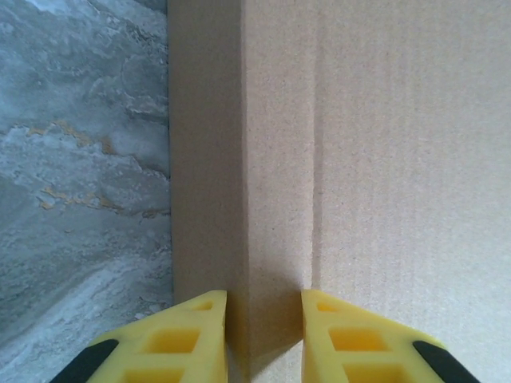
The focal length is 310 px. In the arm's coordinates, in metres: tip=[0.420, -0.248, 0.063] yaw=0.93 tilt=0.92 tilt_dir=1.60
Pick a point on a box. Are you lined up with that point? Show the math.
Box: pixel (341, 131)
Spot straight below the gripper: (263, 309)
Error right in the image ≈ 0.016 m
Error up in the image ≈ 0.053 m
Image right, in the arm's axes = (cos(yaw), sin(yaw)) = (cos(0.93), sin(0.93)) = (0.598, 0.802)
Image up, in the arm's axes = (-sin(yaw), cos(yaw)) = (-0.802, 0.598)
Move = error right × image right + error up × image up = 0.016 × (0.598, 0.802) + 0.053 × (-0.802, 0.598) = (-0.033, 0.045) m
New position = tip + move = (0.420, -0.248) + (-0.033, 0.045) = (0.387, -0.203) m
Length of the move = √((-0.033)² + 0.045²) = 0.056 m
Lined up (within 0.02 m)? 0.056 ≥ 0.02, so no
